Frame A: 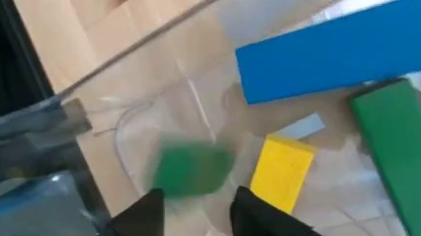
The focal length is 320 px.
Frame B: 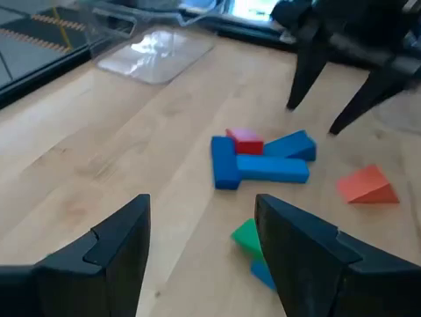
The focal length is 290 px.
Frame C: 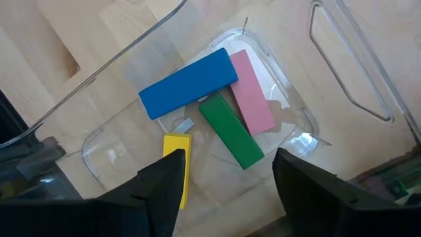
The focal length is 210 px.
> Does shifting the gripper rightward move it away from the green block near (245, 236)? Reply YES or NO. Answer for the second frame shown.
NO
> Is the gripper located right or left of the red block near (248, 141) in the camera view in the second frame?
left
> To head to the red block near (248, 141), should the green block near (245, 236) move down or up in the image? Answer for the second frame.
up
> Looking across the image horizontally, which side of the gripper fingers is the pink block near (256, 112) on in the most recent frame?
right
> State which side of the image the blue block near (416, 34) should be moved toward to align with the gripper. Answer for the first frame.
left
